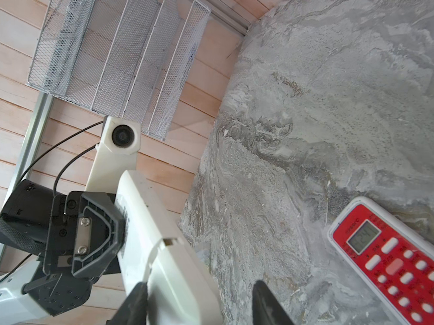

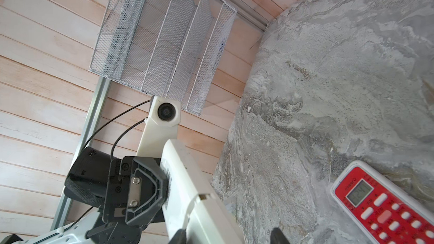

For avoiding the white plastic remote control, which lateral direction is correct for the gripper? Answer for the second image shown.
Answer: left
